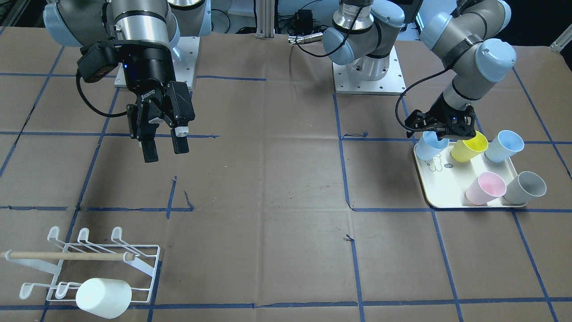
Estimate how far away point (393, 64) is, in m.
1.139
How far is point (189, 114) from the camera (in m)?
0.464
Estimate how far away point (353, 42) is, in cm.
88.6
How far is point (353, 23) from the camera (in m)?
0.853
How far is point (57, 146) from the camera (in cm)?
91.8
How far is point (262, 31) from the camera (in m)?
1.164
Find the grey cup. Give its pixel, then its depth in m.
(526, 186), 0.884 m
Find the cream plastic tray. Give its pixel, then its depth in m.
(445, 180), 0.921 m
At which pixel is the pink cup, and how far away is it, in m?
(488, 187), 0.880 m
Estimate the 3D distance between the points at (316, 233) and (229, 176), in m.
0.293
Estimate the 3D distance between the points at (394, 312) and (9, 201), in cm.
103.3
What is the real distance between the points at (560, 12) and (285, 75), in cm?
184.9
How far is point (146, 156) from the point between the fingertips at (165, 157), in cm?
4.5
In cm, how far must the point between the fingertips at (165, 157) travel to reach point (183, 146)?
5.6
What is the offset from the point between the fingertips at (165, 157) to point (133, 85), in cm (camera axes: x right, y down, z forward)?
-3.9, -10.9, -2.6
